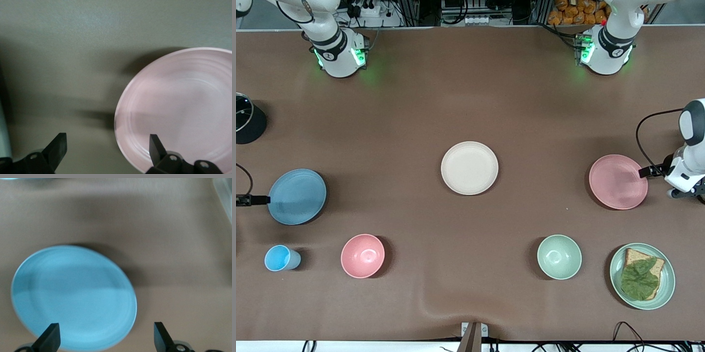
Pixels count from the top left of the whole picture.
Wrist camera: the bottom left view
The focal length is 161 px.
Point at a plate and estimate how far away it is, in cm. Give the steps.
Location: (74, 296)
Edges: (17, 269), (132, 327)
Size in pixels = √((132 - 17)² + (327 - 269)²) = 129 px
Real size ≈ 20.8 cm
Depth = focal length × real size / size in pixels = 161 × 20.8 / 129 = 26.0 cm
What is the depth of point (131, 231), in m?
0.229
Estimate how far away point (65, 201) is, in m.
0.220
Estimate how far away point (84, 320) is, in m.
0.297
